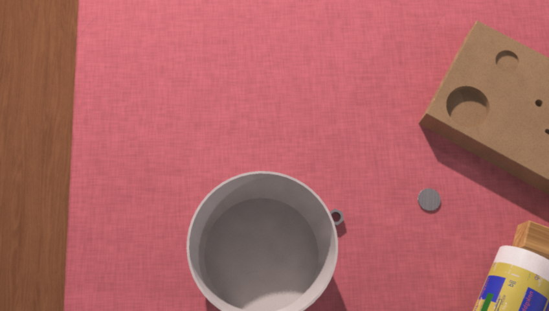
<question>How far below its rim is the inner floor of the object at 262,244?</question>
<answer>5.8 centimeters</answer>
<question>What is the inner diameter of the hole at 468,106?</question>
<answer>3.8 centimeters</answer>
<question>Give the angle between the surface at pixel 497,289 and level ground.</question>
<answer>52 deg</answer>
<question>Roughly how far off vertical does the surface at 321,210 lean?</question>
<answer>6 deg</answer>
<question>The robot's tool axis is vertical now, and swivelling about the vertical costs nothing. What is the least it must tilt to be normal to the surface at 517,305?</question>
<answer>10 deg</answer>
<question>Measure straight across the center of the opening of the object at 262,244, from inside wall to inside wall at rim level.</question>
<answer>11.1 centimeters</answer>
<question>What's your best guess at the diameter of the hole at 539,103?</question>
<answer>0.7 centimeters</answer>
